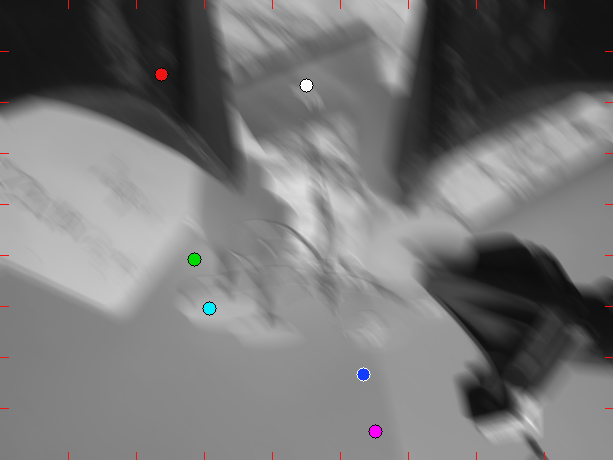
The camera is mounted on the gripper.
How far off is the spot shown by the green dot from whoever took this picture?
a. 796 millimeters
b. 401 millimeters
a
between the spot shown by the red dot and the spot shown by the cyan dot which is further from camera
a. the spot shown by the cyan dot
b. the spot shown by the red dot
a
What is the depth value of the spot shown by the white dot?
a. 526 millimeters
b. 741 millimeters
a
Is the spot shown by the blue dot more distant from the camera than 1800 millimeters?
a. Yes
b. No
b
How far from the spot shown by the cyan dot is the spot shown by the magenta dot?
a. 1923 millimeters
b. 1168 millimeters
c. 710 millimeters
c
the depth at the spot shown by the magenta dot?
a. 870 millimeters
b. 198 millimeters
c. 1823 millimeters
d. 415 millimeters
a
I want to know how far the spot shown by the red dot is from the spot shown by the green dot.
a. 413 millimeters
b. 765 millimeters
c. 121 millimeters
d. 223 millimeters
b
